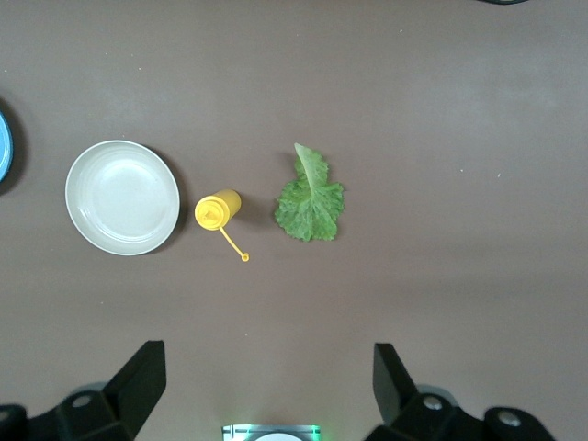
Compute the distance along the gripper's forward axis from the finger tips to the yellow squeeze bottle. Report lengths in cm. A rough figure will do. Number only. 32
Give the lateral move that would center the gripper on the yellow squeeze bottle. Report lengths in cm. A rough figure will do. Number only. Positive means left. 9
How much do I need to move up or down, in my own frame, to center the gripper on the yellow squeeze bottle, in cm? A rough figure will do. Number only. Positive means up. 4
